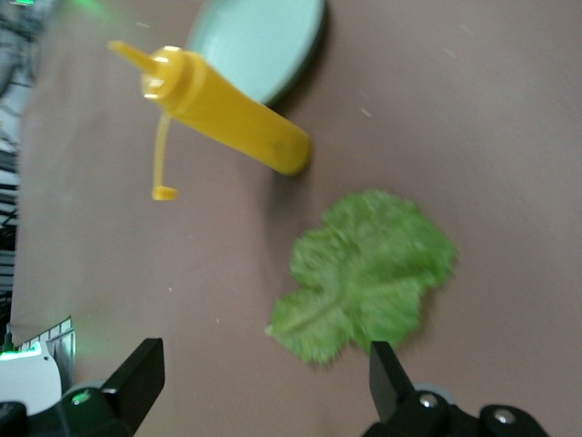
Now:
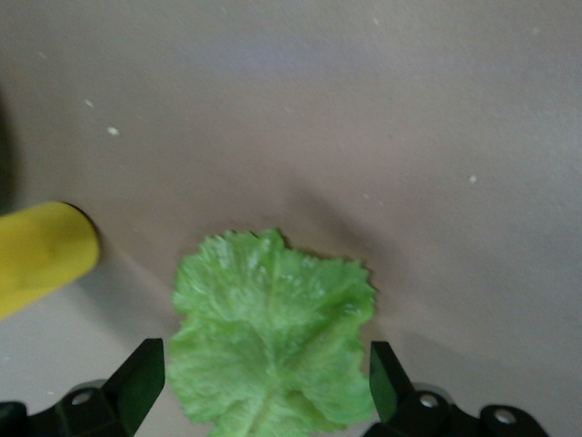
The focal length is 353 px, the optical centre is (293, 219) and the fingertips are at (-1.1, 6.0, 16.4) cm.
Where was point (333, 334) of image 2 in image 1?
[406, 281]
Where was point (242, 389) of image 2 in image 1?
[330, 277]
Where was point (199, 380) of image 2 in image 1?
[311, 256]
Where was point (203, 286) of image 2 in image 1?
[352, 211]
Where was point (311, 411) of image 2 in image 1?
[356, 329]
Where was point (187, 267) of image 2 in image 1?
[349, 198]
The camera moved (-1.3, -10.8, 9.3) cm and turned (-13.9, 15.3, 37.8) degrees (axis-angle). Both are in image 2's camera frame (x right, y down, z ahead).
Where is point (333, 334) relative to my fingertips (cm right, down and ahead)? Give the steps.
Same point in image 1: (406, 281)
Lens distortion: small
With the camera's turn undone = (406, 281) rotated by (13.9, -15.3, -37.8) degrees = (301, 150)
Shift in y = 150 - 334 = -184 px
Pixels from centre = 150 - 219 = -69 px
Depth = (focal length · move down - pixels from centre · move ahead) / shift = (353 · (-10.8) - (-69) · 9.3) / (-184) = (-3812.4 - (-641.7)) / (-184) = -3170.7 / (-184) = 17.2 cm
Right of the camera = (x - centre x) · depth / focal length = (333 - 293) · 17.2 / 353 = 1.9 cm
Down from the camera = (y - centre y) · depth / focal length = (334 - 219) · 17.2 / 353 = 5.6 cm
Offset = (right, down, depth) - fingertips = (1.9, 5.6, 17.2) - (-1.1, 6.0, 16.4) = (3.0, -0.4, 0.8) cm
Would closing now pinch that exact spot? maybe
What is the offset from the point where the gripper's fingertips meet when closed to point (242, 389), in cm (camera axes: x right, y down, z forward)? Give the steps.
Same point in image 1: (330, 277)
Lens distortion: small
With the camera's turn undone = (330, 277) rotated by (13.9, -15.3, -37.8) degrees = (242, 192)
Shift in y = 192 - 389 = -197 px
Pixels from centre = 192 - 219 = -27 px
Depth = (focal length · move down - pixels from centre · move ahead) / shift = (353 · (-10.8) - (-27) · 9.3) / (-197) = (-3812.4 - (-251.1)) / (-197) = -3561.3 / (-197) = 18.1 cm
Right of the camera = (x - centre x) · depth / focal length = (242 - 293) · 18.1 / 353 = -2.6 cm
Down from the camera = (y - centre y) · depth / focal length = (389 - 219) · 18.1 / 353 = 8.7 cm
Offset = (right, down, depth) - fingertips = (-2.6, 8.7, 18.1) - (-1.1, 6.0, 16.4) = (-1.5, 2.7, 1.7) cm
Would closing now pinch that exact spot? no
